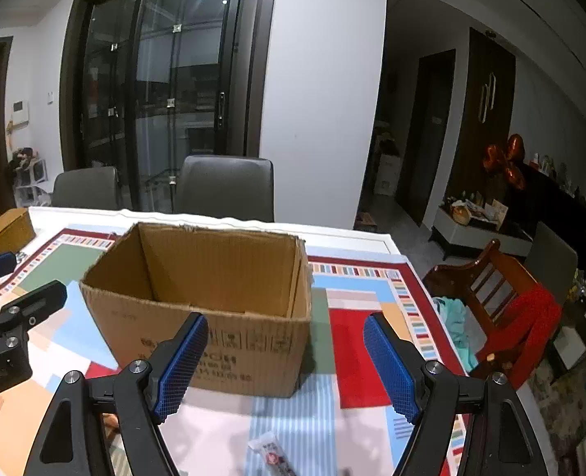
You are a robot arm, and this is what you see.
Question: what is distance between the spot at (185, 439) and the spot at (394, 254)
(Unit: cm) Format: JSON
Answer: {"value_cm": 58.7}

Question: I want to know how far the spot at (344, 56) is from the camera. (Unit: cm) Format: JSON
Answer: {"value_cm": 103.6}

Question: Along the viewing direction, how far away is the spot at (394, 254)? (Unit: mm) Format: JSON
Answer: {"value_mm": 607}

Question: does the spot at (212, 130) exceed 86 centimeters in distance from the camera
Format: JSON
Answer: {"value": true}

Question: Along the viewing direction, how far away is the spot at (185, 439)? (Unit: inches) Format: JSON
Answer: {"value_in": 7.7}

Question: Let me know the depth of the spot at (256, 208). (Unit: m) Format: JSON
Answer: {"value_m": 0.907}

